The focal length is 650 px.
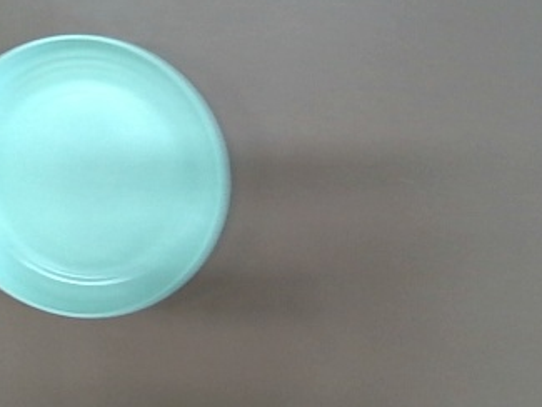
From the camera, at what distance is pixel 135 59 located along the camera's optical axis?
423 millimetres

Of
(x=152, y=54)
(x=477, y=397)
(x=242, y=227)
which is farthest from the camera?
(x=477, y=397)

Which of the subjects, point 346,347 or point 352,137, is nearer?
point 352,137

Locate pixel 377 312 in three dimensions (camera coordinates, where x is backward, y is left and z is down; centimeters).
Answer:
(-49.6, -7.9, 8.2)

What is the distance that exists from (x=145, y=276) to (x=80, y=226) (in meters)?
0.060

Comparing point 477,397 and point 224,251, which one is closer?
point 224,251

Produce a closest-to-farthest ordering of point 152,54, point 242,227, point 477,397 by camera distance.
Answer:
point 152,54
point 242,227
point 477,397

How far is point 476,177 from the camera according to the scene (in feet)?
1.574

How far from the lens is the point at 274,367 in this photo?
500 millimetres

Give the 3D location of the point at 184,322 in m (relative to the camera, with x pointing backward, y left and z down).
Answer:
(-0.486, 0.066, 0.091)

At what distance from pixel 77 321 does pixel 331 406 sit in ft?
0.685

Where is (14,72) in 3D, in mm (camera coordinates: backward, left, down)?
(-421, 173, -89)

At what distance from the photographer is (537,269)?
499 millimetres

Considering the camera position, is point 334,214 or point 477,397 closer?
point 334,214

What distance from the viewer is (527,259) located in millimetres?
496

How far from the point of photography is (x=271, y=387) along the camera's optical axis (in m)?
0.504

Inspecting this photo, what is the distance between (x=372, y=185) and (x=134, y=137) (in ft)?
0.569

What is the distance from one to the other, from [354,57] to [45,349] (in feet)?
1.034

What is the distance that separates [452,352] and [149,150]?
0.905 feet

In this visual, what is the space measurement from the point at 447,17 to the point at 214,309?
262 millimetres

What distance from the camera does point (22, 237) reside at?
1.497ft

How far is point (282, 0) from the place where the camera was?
0.442m

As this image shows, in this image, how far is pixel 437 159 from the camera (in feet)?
1.557
